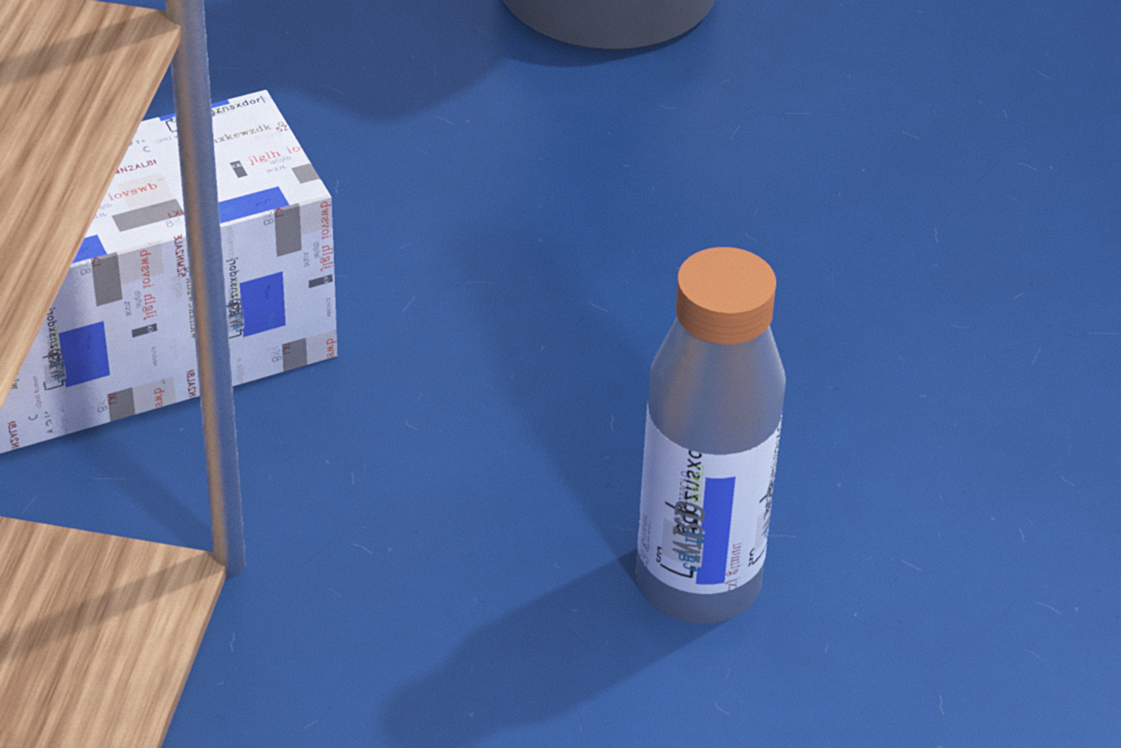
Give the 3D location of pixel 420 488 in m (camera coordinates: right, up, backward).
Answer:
(-0.049, -0.040, -0.967)

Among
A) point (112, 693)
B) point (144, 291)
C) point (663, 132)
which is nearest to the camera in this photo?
point (112, 693)

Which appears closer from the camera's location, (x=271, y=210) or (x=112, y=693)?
(x=112, y=693)

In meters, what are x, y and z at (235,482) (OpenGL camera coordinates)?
(-0.106, -0.035, -0.906)

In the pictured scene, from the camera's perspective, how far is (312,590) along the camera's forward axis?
0.932 metres

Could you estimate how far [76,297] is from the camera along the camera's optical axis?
940mm

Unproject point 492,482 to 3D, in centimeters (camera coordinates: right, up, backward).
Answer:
(-2.4, -3.8, -97.0)

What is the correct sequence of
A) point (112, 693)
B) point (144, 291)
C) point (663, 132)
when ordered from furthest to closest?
point (663, 132) > point (144, 291) > point (112, 693)

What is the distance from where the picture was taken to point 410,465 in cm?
97.5

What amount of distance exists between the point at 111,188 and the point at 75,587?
140mm

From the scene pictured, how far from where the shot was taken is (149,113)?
111.1cm

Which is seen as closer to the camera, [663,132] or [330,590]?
[330,590]

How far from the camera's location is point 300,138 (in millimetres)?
1103

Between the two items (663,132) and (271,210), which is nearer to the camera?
(271,210)

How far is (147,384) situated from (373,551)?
0.106 meters

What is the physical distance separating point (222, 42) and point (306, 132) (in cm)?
6.9

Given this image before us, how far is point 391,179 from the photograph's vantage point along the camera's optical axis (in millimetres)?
1086

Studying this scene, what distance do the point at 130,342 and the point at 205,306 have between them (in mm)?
123

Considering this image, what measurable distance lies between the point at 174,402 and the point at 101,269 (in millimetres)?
74

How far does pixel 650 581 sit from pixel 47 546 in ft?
0.668

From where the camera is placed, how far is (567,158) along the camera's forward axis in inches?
43.26

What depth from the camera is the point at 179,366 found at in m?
0.982

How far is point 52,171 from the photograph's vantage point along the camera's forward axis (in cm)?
72.7
